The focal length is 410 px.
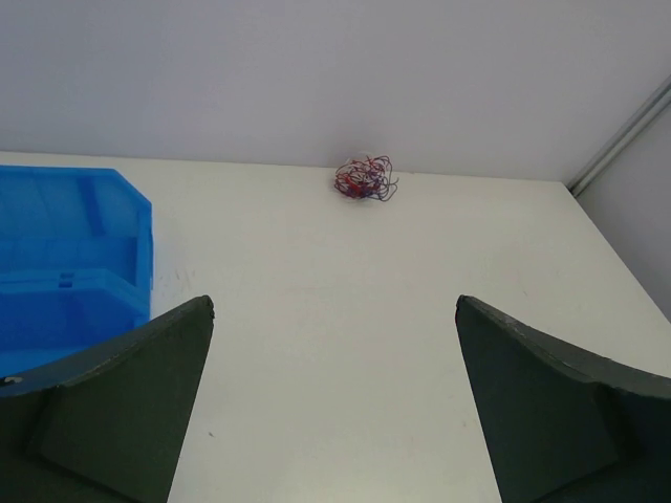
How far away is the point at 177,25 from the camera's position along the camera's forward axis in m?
0.502

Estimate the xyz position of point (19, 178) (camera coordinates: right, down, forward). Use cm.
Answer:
(-34.1, -8.5, 43.4)

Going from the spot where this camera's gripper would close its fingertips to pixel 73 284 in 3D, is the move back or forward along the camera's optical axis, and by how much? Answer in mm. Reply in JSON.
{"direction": "forward", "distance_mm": 213}

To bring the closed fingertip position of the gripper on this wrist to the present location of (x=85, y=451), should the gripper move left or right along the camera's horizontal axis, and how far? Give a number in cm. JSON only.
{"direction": "left", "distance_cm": 4.5}

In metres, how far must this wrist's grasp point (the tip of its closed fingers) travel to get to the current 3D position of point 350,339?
0.398

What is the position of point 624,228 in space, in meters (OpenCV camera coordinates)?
(0.612, -0.062, 0.872)

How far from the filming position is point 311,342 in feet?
1.706

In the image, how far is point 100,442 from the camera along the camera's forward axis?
80 mm

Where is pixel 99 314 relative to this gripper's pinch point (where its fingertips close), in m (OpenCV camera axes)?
(-0.231, 0.038, 0.247)

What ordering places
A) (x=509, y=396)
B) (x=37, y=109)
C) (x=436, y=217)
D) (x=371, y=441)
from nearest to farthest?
1. (x=509, y=396)
2. (x=371, y=441)
3. (x=37, y=109)
4. (x=436, y=217)

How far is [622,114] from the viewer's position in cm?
81.8

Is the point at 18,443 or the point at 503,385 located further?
the point at 503,385

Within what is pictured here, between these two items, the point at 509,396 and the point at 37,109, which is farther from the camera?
the point at 37,109

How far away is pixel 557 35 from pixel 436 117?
21.6 cm

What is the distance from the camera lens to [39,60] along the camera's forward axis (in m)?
0.497

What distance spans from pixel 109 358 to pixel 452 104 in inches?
28.22

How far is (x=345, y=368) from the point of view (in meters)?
0.510

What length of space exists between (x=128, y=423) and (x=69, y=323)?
0.374 meters

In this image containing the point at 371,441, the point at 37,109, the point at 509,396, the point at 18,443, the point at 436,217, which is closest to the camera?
the point at 18,443

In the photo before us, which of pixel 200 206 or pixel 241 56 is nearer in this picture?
pixel 241 56

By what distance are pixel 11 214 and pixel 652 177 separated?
3.518ft

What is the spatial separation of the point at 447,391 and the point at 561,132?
0.599m

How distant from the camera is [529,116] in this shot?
764mm

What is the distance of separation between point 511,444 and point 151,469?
0.091m

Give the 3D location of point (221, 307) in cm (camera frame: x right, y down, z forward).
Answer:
(-14.6, 6.2, 51.6)

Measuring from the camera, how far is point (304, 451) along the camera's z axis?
0.438m

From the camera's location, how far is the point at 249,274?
1.830 feet
